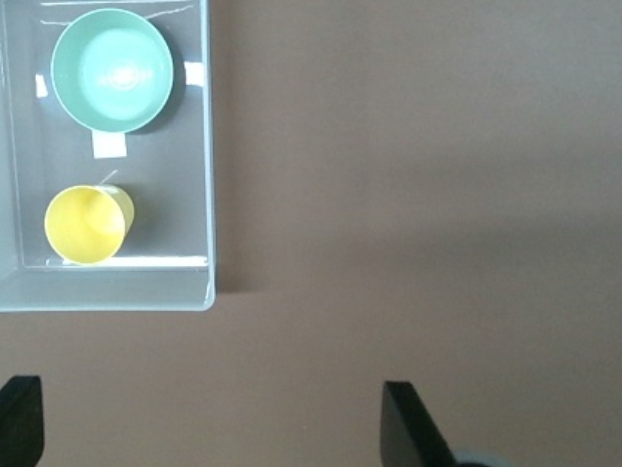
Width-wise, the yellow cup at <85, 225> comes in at 8 cm.
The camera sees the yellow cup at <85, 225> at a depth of 57 cm.
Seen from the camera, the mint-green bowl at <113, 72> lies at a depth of 60 cm.
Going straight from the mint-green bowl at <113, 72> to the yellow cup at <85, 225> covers 16 cm.
